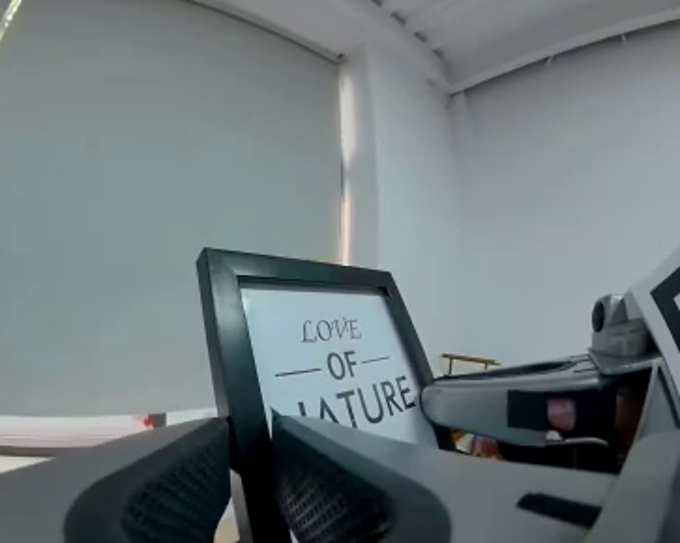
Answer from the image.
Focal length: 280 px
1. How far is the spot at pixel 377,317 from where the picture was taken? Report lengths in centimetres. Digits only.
18.4
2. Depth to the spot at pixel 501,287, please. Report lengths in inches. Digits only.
90.7
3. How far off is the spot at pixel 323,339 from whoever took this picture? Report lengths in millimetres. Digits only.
148
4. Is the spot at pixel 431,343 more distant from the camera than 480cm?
no
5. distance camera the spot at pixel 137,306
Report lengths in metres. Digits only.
0.943
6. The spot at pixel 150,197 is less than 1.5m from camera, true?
yes
